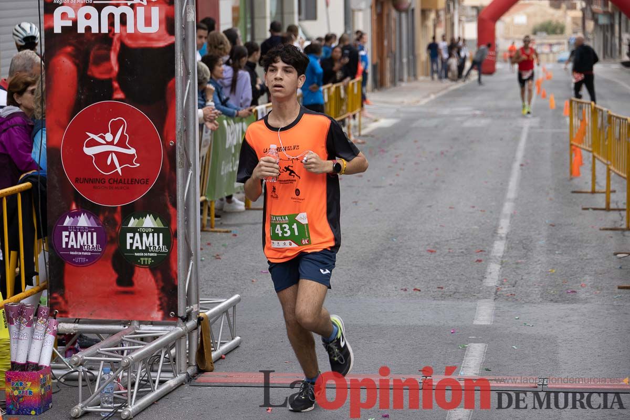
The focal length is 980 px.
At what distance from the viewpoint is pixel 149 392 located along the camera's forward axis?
19.9 ft

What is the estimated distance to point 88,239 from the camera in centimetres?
629

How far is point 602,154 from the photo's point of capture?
12586 mm

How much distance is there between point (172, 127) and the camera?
6.10 meters

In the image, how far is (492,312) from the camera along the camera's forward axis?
26.1 ft

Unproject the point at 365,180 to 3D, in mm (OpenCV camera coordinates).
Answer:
(813, -468, 15727)

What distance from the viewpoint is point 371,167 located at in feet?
56.6

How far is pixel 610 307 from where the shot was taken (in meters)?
7.99

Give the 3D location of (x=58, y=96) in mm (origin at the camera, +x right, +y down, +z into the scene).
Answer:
(-1634, -723, 6230)

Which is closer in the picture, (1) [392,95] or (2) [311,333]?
(2) [311,333]

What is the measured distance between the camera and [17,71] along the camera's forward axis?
6.91 m

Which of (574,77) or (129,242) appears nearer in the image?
(129,242)

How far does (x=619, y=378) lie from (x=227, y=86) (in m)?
7.91

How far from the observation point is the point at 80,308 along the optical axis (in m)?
6.36

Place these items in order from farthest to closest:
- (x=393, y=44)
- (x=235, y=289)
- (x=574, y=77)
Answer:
(x=393, y=44) → (x=574, y=77) → (x=235, y=289)

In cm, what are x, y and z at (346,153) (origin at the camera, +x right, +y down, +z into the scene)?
(18, -32, 558)

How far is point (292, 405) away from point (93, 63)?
2.44 meters

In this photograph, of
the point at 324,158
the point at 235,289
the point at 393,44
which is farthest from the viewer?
the point at 393,44

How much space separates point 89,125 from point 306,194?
63.0 inches

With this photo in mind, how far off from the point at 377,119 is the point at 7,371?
73.6ft

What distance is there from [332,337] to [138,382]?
118 centimetres

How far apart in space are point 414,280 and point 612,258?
2193 mm

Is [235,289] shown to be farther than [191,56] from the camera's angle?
Yes
